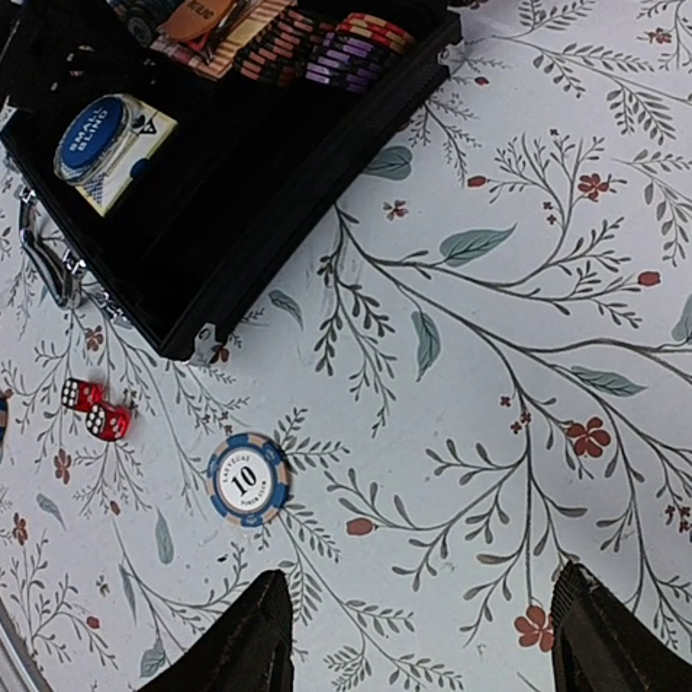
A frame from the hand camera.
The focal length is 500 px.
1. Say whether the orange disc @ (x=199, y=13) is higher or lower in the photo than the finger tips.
In the photo, the orange disc @ (x=199, y=13) appears higher than the finger tips.
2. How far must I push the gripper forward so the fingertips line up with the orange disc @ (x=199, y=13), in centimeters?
22.6 cm forward.
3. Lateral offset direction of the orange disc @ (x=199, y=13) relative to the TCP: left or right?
Confirmed: left.
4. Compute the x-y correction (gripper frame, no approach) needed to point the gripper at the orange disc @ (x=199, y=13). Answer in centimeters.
It's 12.8 cm left and 16.5 cm up.
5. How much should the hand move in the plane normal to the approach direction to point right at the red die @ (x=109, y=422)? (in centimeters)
It's 14.8 cm left and 3.5 cm down in the gripper's frame.
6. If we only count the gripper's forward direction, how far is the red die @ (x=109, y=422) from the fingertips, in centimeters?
I'd say 10.7 cm.
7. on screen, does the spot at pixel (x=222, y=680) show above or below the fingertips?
The spot at pixel (x=222, y=680) appears below the fingertips in the shot.
